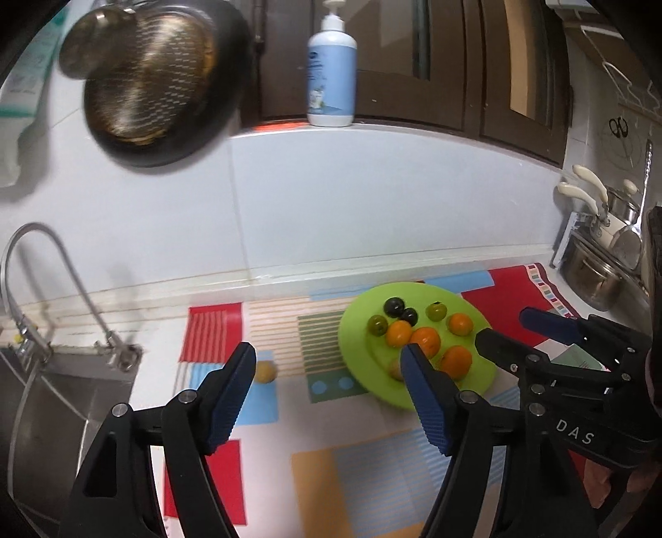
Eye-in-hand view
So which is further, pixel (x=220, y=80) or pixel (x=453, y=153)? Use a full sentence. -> Depth comparison of pixel (x=220, y=80) and pixel (x=453, y=153): the farther is pixel (x=453, y=153).
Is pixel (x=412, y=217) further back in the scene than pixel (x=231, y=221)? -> Yes.
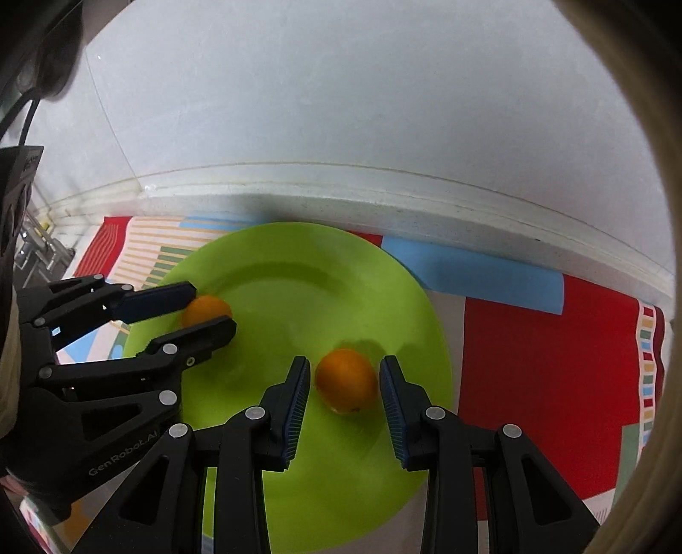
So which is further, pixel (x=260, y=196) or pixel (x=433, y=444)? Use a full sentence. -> Depth comparison of pixel (x=260, y=196) and pixel (x=433, y=444): the farther is pixel (x=260, y=196).
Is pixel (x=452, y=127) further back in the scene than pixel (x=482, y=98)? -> Yes.
